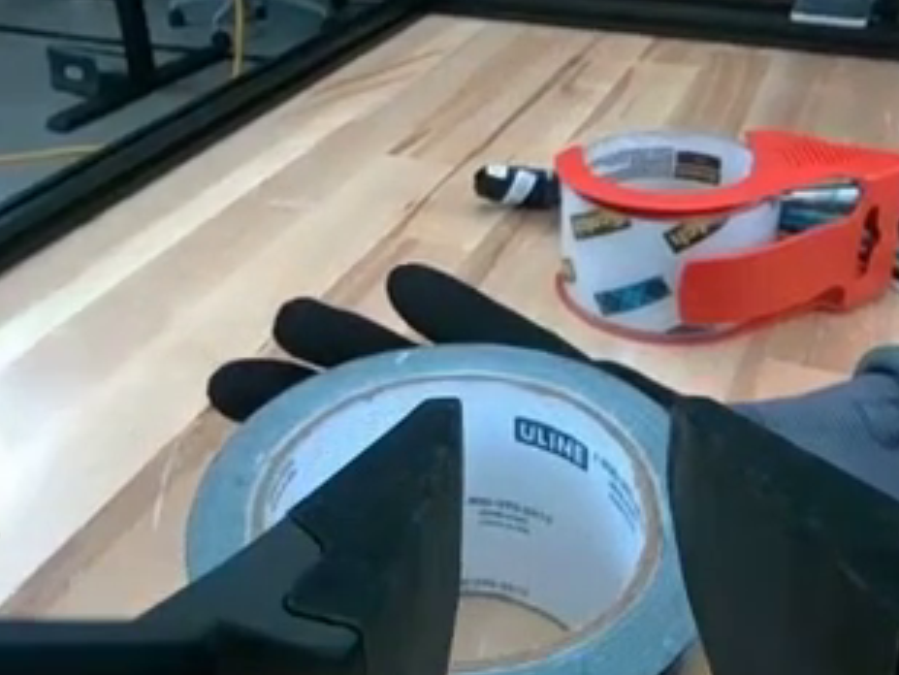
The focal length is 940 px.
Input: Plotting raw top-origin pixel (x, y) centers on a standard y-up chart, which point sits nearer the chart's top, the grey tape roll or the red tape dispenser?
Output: the grey tape roll
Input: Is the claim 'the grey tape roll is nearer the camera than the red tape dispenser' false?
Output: no
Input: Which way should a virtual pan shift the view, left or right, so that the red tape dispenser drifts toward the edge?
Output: left
